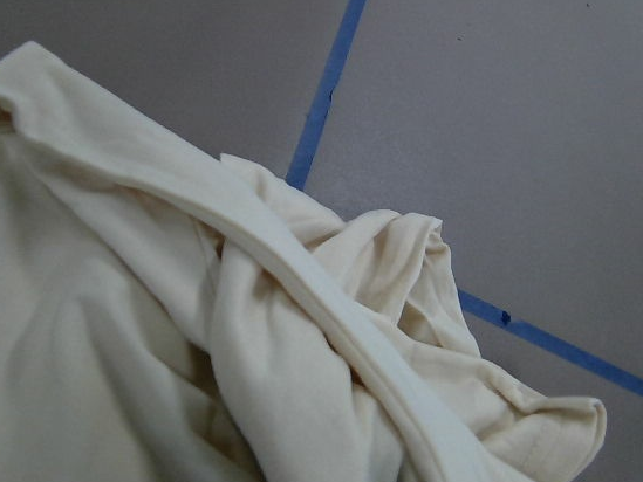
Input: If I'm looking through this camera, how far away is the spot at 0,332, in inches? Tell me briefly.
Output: Looks like 6.8 inches.
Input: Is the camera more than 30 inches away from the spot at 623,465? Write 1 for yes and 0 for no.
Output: 0
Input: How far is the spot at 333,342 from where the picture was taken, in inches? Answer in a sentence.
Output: It's about 6.7 inches away.
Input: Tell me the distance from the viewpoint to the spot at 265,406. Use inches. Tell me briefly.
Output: Close to 6.1 inches.
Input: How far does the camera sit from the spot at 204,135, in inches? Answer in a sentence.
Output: It's about 9.9 inches away.
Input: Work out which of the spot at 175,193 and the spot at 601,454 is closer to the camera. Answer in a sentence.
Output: The spot at 175,193 is closer.
